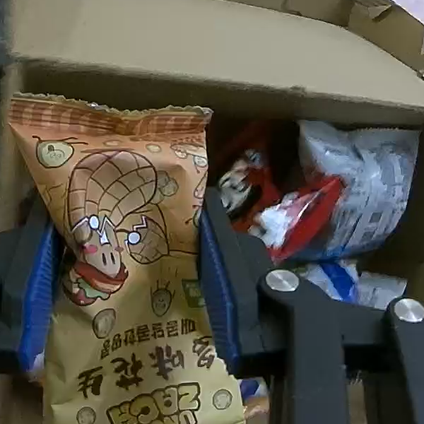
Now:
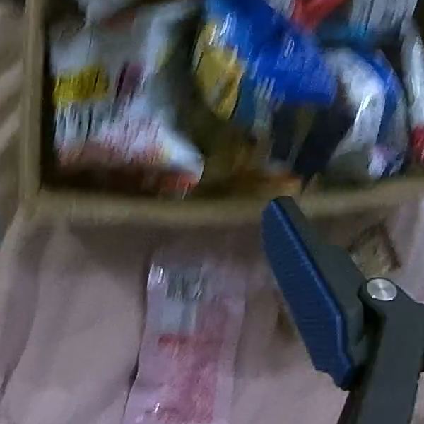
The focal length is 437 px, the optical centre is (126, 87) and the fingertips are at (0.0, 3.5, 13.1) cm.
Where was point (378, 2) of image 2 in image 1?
[361, 226]
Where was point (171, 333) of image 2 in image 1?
out of view
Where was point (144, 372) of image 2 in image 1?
out of view
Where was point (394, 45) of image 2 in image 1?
[371, 254]
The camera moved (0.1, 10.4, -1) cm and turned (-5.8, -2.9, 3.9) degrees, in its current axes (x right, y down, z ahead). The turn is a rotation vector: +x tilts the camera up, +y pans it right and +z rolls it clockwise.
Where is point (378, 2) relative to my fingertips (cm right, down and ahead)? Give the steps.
In image 1: (361, 226)
Lens distortion: too large to triangulate
Estimated depth: about 23.7 cm
Right of the camera: about 15.7 cm
Down from the camera: about -5.3 cm
Offset = (right, down, depth) - fingertips = (15.7, -5.3, 23.7) - (0.0, 3.5, 13.1) = (15.7, -8.8, 10.6) cm
Between the fingers? no
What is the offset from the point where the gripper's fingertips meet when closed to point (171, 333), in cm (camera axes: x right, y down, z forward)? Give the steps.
In image 1: out of view, so can't triangulate
Estimated depth: about 20.3 cm
Right of the camera: about 2.3 cm
Down from the camera: about 12.9 cm
Offset = (right, down, depth) - fingertips = (2.3, 12.9, 20.3) - (0.0, 3.5, 13.1) = (2.3, 9.4, 7.2) cm
Between the fingers? no
